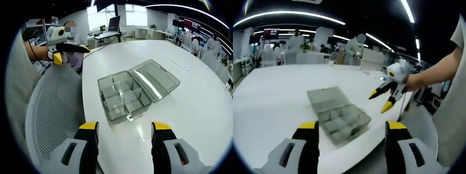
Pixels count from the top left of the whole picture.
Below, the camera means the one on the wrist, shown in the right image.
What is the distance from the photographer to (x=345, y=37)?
170.05 inches

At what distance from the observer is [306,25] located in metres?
3.307

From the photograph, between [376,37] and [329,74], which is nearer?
[329,74]

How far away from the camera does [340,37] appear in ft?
14.023

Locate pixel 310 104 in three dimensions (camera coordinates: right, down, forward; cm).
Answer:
(-18.5, 8.4, 35.9)

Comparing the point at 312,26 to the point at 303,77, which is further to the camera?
the point at 312,26

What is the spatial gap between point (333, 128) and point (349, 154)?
11.5 cm

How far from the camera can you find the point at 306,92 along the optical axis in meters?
0.440

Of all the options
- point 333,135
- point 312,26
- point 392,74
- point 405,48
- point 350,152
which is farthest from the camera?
point 405,48

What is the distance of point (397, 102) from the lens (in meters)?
0.565

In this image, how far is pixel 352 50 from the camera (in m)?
1.688

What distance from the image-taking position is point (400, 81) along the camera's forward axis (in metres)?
0.259

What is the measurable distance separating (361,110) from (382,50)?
16.457ft

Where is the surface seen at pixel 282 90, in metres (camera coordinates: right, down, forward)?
(-0.407, 0.023, 0.386)

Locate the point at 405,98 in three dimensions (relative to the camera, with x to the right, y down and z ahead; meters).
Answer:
(0.536, 0.111, 0.666)

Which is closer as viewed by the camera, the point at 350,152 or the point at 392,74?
the point at 350,152

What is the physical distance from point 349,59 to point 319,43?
3455 millimetres

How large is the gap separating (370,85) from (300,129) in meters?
0.740

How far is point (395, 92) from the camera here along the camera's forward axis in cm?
27.3

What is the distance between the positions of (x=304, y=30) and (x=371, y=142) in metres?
5.306

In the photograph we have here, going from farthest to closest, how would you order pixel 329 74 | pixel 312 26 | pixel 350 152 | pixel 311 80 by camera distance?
pixel 312 26 > pixel 329 74 > pixel 311 80 > pixel 350 152

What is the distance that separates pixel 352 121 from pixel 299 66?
0.979m

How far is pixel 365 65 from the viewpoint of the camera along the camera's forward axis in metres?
1.348
